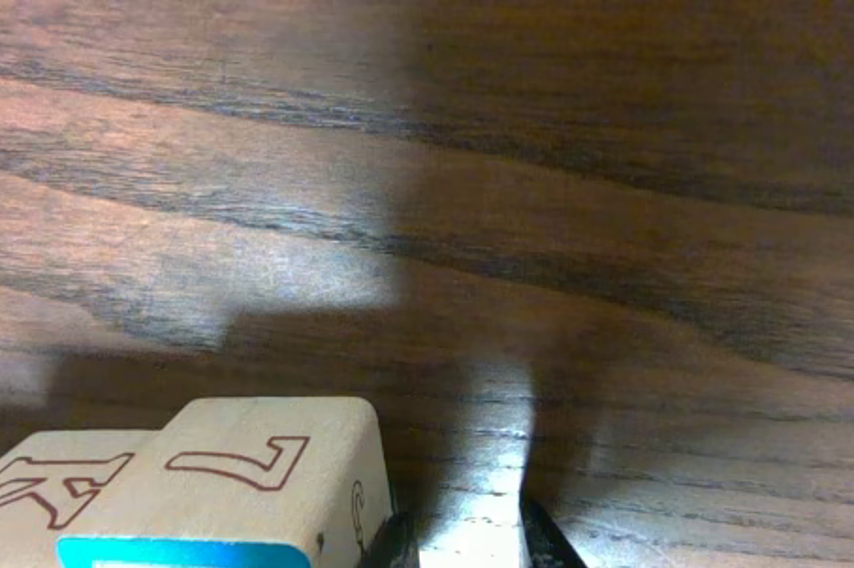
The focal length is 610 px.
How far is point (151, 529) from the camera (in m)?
0.070
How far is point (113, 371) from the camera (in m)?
0.093
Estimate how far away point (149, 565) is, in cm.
7.0
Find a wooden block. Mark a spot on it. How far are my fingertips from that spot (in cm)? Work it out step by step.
Where the fingertips would meet: pixel (446, 560), depth ≈ 9.5 cm
Wooden block: pixel (213, 553), depth ≈ 6.8 cm
Ahead = object depth - fingertip depth = 6.8 - 9.5 = -2.7 cm
Right of the fingertips ≈ -2.6 cm
Down from the fingertips ≈ -1.0 cm
Straight-line distance = √(ahead² + right² + down²) = √((-2.7)² + (-2.6)² + (-1.0)²) = 3.9 cm
